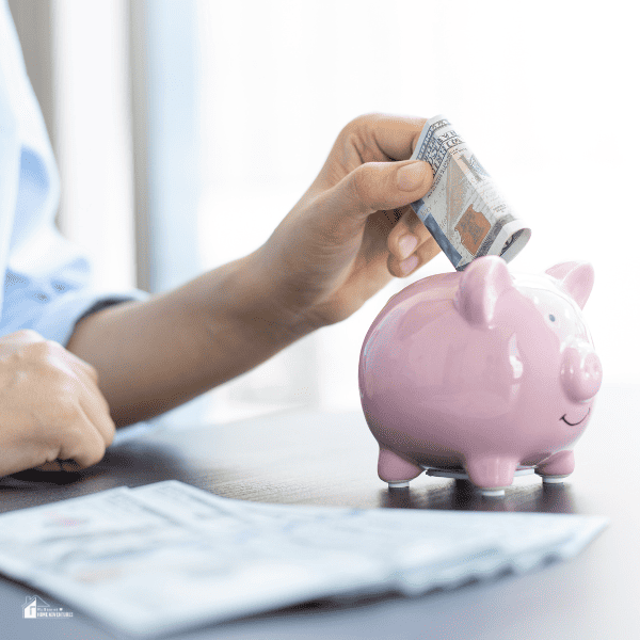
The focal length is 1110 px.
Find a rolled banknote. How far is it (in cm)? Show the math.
Location: (464, 201)
Endpoints: (425, 125), (508, 261)
Span in pixels = √((508 - 425)² + (261 - 125)²) = 159 px
Actual span ≈ 8.4 cm
Distance = focal length · actual span / span in pixels = 1110 · 8.4 / 159 = 58.6 cm
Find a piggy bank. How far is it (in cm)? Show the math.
Location: (481, 376)
Endpoints: (377, 437), (590, 292)
Span in pixels = √((590 - 377)² + (437 - 292)²) = 258 px
Actual span ≈ 12.5 cm
Distance = focal length · actual span / span in pixels = 1110 · 12.5 / 258 = 53.8 cm
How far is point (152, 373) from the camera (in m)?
0.779
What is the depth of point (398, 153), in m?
0.666
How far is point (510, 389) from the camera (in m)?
0.530
